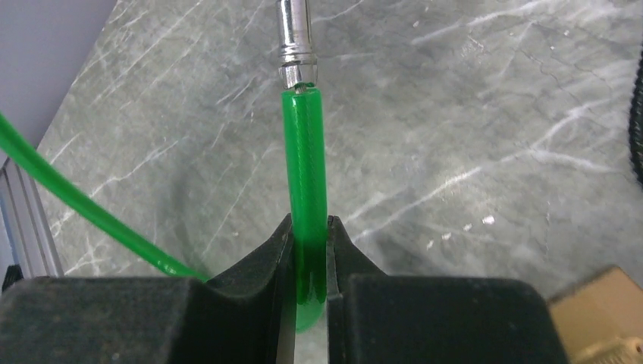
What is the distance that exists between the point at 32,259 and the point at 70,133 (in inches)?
5.87

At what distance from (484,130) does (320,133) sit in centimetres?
9.8

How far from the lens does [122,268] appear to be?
0.285 metres

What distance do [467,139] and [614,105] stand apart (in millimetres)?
57

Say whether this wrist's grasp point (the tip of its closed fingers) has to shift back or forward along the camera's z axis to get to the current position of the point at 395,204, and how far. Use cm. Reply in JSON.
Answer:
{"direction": "forward", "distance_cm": 2.5}

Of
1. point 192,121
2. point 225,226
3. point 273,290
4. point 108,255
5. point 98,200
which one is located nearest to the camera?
point 273,290

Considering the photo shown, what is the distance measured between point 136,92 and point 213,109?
4.36 inches

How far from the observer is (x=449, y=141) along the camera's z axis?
0.165m

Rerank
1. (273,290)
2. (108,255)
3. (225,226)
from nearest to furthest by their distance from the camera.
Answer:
(273,290) → (225,226) → (108,255)

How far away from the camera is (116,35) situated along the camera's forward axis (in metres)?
0.339

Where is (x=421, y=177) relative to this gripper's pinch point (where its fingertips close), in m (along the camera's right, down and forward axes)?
(0.054, -0.020, 0.020)

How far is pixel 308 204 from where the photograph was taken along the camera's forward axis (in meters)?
0.102

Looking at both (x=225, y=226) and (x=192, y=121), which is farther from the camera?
(x=192, y=121)

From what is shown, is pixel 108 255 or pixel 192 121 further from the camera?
pixel 108 255

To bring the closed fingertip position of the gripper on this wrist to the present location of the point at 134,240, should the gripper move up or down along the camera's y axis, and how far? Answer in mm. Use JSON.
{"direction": "down", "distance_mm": 26}

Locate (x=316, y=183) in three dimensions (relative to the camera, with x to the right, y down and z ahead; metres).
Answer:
(-0.003, 0.001, 0.101)

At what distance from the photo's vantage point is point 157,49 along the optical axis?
0.983 feet

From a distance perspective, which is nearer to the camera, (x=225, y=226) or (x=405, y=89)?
(x=405, y=89)

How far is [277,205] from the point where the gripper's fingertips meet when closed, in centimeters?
6.8

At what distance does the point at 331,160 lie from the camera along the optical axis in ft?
0.643

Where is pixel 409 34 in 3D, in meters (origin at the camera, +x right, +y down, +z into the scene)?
(0.046, -0.081, 0.182)

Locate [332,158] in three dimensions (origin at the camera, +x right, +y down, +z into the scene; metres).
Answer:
(0.003, -0.013, 0.196)

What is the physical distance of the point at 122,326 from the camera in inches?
1.20

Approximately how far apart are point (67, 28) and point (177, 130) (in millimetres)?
225

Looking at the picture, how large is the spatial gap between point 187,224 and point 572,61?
254 millimetres

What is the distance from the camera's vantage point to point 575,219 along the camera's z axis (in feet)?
0.446

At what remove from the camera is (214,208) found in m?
0.238
